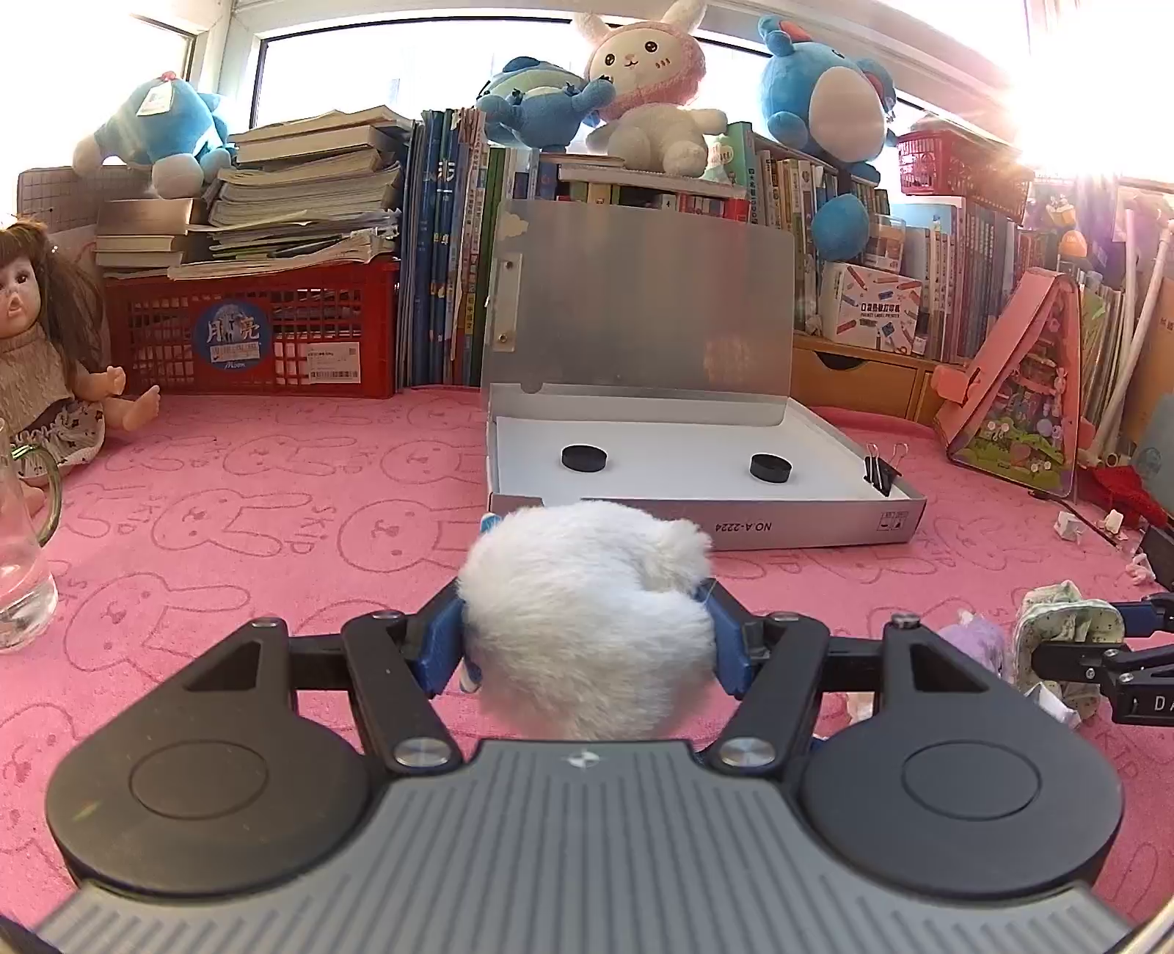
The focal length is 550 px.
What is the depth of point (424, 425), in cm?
46.3
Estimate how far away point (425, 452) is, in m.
0.414
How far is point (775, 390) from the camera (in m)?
0.548
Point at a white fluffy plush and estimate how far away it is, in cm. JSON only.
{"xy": [587, 616], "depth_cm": 11.8}
